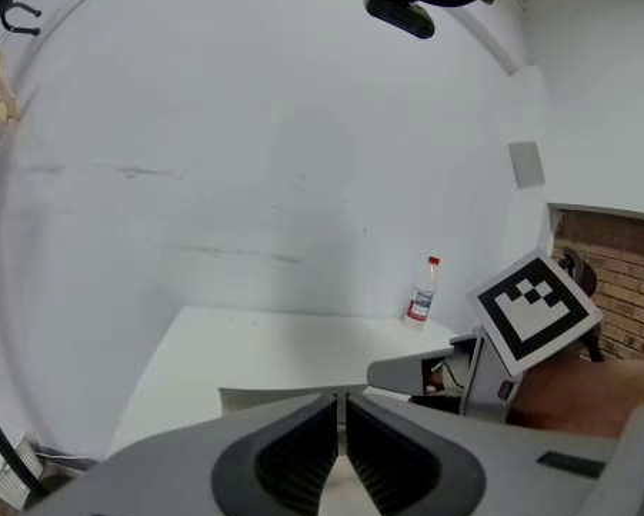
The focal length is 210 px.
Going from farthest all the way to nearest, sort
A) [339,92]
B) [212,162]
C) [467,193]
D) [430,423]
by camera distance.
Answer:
[467,193] > [339,92] > [212,162] > [430,423]

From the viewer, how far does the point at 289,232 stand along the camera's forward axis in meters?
0.53

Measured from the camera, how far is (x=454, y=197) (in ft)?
2.29

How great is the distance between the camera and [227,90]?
427 mm

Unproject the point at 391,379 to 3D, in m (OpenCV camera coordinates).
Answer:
(0.061, 0.107, 0.166)

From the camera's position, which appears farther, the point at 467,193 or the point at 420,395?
the point at 467,193

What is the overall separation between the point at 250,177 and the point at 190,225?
17.1cm

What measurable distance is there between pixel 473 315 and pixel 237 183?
1062mm

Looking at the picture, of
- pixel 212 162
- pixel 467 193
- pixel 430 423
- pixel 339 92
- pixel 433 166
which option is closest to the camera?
pixel 430 423

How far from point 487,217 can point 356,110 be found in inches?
27.84

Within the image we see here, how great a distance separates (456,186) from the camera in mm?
691

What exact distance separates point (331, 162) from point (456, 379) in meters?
0.54

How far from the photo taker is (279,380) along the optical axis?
295 millimetres

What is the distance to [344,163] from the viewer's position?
54.8cm

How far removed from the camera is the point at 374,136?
0.56 metres

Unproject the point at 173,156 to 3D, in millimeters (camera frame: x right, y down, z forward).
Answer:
(-331, -230, 416)

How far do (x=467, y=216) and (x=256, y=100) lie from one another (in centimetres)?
80.2

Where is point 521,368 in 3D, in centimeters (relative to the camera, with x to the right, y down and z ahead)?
(10.4, 5.5, 7.6)

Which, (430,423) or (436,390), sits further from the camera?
(436,390)

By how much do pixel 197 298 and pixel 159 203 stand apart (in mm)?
232

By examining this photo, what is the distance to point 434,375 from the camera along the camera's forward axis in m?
0.14

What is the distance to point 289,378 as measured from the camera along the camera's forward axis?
1.010 feet

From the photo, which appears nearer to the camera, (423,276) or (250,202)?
(250,202)
